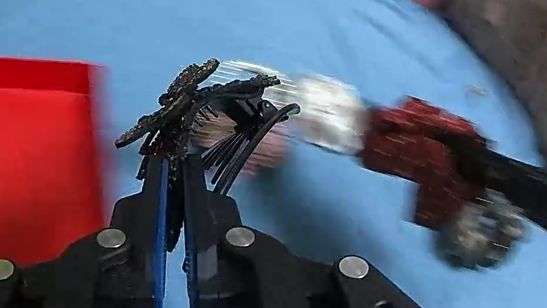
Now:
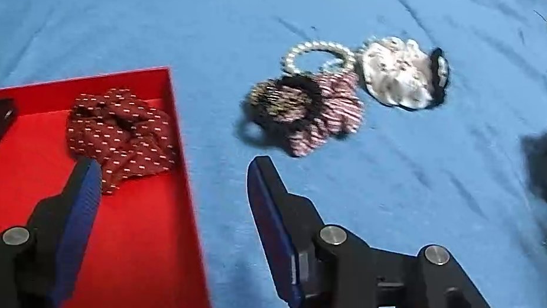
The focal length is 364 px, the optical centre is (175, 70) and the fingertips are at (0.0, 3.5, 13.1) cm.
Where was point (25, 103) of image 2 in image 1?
out of view
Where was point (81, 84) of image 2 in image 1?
[0, 64]
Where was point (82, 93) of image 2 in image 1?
[0, 73]
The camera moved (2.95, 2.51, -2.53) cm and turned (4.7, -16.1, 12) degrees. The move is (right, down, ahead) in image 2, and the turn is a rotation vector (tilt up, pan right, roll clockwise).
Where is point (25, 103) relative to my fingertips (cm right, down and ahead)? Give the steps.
In image 1: out of view, so can't triangulate
Depth by eye ≈ 31.5 cm
Right of the camera ≈ -14.0 cm
Down from the camera ≈ 3.0 cm
From the fingertips = (right, down, depth) - fingertips = (-14.0, 3.0, 31.5) - (0.0, 3.5, 13.1) = (-14.0, -0.5, 18.4) cm
Would the fingertips close on that exact spot? no
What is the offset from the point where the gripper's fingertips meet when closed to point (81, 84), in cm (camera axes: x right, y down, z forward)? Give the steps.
In image 1: (0, 64)
Lens distortion: too large to triangulate
Depth by eye ≈ 31.2 cm
Right of the camera ≈ -8.3 cm
Down from the camera ≈ 1.2 cm
From the fingertips = (right, down, depth) - fingertips = (-8.3, 1.2, 31.2) - (0.0, 3.5, 13.1) = (-8.3, -2.3, 18.1) cm
Would the fingertips close on that exact spot? no
